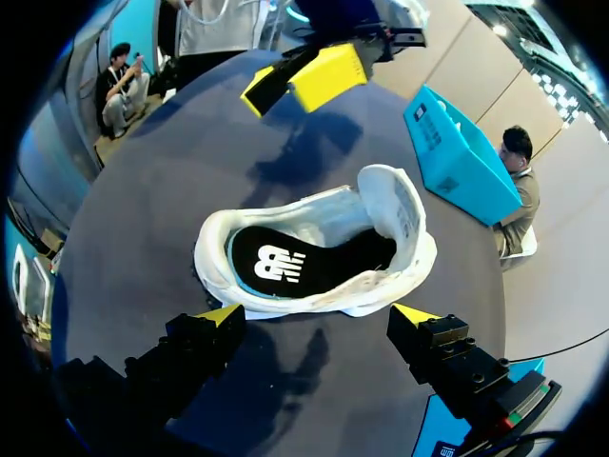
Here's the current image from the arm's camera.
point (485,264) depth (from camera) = 368 millimetres
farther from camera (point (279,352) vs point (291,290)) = point (279,352)
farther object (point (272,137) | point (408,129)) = point (408,129)
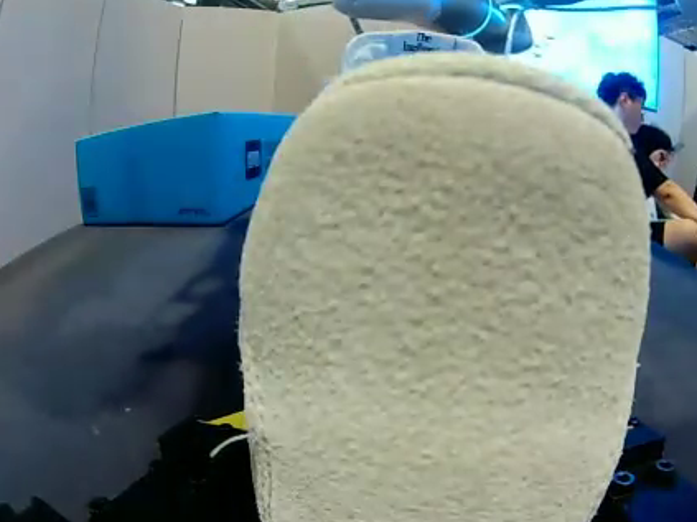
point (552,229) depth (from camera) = 40 millimetres
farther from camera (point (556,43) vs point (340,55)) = point (340,55)
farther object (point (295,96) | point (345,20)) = point (295,96)
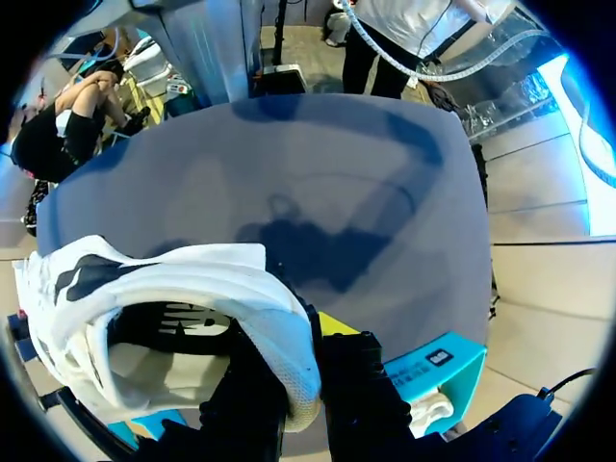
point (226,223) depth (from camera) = 349 millimetres
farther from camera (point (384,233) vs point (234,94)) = point (234,94)
